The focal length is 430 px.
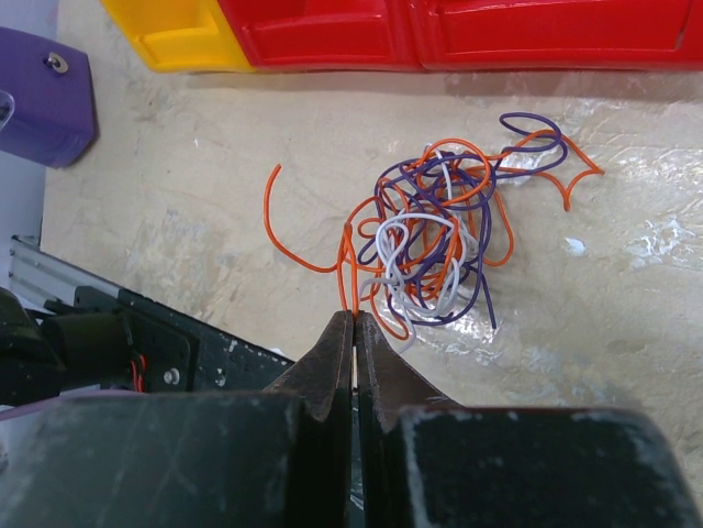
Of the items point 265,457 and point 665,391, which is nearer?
point 265,457

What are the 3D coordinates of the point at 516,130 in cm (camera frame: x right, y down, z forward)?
(7.8, -7.0, 21.5)

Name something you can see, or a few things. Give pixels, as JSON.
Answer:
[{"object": "orange cable", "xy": [354, 275]}]

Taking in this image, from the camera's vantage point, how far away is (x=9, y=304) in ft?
1.033

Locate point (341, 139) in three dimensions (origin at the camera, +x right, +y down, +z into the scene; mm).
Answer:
(-12, -83, 274)

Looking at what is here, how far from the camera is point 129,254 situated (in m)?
0.412

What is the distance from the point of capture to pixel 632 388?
0.620 ft

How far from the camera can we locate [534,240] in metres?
0.211

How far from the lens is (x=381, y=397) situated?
76mm

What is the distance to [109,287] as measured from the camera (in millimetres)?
429

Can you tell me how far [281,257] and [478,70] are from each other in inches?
6.70

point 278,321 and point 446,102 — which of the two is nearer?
point 446,102

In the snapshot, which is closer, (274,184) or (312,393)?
(312,393)

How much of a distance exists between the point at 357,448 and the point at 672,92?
19.7cm

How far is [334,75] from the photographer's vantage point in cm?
27.6

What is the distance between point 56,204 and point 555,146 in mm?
535

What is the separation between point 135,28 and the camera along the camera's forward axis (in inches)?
12.33

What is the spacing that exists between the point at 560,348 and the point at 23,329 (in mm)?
353
